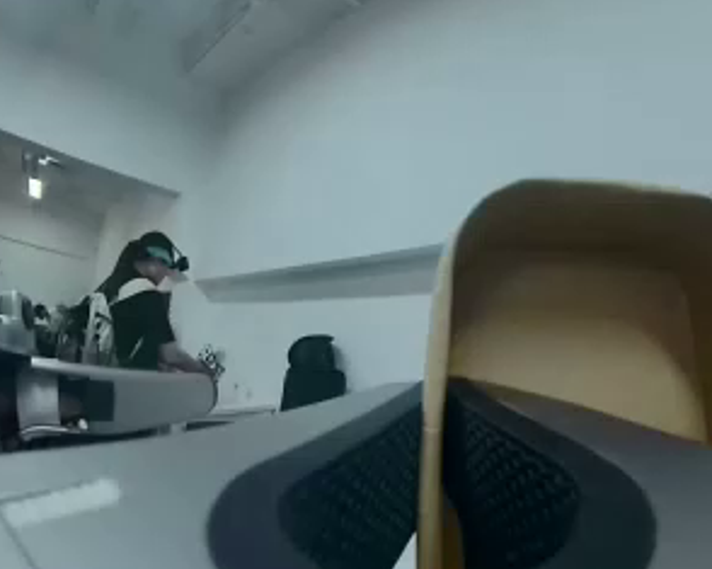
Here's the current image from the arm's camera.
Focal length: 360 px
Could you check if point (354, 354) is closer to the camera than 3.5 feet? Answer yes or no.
no
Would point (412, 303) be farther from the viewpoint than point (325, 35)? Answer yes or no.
no
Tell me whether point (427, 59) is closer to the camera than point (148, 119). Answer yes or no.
yes
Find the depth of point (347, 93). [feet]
It's about 5.7 feet away.
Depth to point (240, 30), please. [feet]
About 6.9 feet.
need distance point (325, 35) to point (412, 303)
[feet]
About 5.8 feet.
